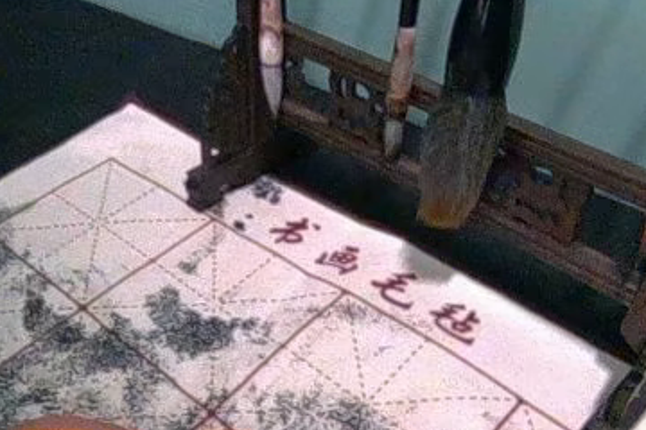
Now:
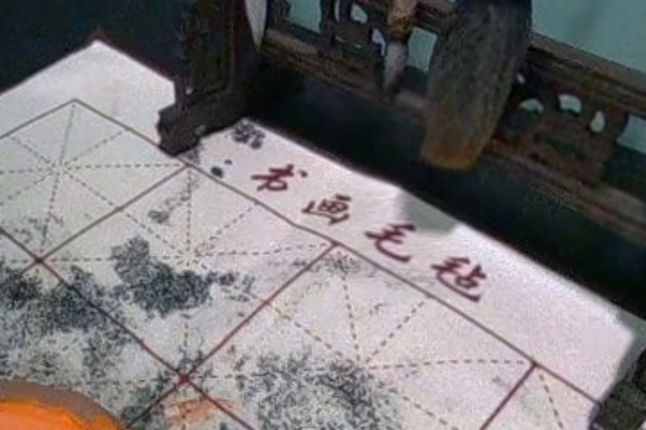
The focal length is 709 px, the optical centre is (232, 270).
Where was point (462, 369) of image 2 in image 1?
[455, 405]
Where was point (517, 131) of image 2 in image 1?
[502, 196]
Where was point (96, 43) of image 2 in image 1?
[129, 106]
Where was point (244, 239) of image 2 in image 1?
[264, 287]
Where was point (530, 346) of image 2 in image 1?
[516, 384]
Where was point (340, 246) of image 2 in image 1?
[349, 294]
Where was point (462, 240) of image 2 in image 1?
[458, 289]
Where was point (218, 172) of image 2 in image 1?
[240, 226]
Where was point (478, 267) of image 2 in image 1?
[472, 313]
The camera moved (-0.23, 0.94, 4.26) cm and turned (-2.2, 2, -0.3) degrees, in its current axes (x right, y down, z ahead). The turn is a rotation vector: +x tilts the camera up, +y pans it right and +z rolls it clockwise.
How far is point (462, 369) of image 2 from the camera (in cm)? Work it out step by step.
In image 1: (455, 405)
Lens distortion: small
With the camera's turn undone = (455, 405) rotated by (2.2, -2, 0.3) degrees = (426, 377)
Disparity in x = 426 - 462 = -36 px
Pixels from centre = 426 - 232 = 194 px
Depth = (focal length * move right - pixels from centre * move ahead) / disparity = (709 * (-0.23) - 194 * 4.26) / (-36) = (-163.07 - 826.44) / (-36) = -989.51 / (-36) = 27.5 cm
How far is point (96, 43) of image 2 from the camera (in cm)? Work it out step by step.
In image 1: (129, 106)
Lens distortion: small
With the camera's turn undone = (129, 106) rotated by (2.2, -2, 0.3) degrees = (103, 75)
Disparity in y = 75 - 43 = 32 px
Pixels from centre = 75 - 270 = -195 px
Depth = (focal length * move down - pixels from centre * move ahead) / disparity = (709 * 0.94 - (-195) * 4.26) / 32 = (666.46 - (-830.7)) / 32 = 1497.16 / 32 = 46.8 cm
